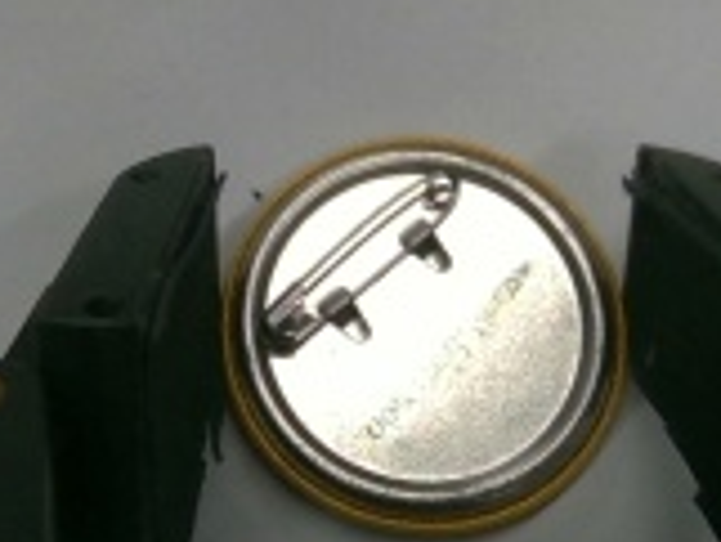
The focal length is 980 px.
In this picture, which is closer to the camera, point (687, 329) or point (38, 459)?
point (38, 459)

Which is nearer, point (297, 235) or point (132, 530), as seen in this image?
point (132, 530)

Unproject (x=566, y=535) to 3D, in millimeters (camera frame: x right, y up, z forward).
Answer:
(21, -27, 106)

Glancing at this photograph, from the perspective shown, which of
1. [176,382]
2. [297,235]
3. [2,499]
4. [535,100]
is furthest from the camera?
[535,100]

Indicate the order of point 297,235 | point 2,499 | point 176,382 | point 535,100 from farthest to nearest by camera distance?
point 535,100, point 297,235, point 176,382, point 2,499

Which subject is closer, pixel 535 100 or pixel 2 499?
pixel 2 499

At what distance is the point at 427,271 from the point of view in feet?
0.341

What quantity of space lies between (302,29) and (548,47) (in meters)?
0.032

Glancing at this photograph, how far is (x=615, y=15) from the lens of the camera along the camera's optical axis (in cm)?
12.7

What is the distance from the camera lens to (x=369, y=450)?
0.105 m

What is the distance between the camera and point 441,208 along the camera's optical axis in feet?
0.332

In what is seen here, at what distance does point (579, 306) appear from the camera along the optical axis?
0.322ft

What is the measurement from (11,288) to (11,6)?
0.130ft

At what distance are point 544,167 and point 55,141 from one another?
0.198 ft

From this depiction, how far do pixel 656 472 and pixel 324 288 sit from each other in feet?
0.134

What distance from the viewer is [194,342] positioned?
0.083 meters

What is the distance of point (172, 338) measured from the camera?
7.4 cm

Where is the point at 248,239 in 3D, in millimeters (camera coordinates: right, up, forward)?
(-12, 3, 100)

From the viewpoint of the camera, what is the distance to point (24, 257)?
4.47 inches

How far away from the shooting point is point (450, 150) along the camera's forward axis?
110 mm

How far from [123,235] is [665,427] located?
0.057 metres

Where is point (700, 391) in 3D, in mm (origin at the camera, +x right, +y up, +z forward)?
(28, -10, 84)
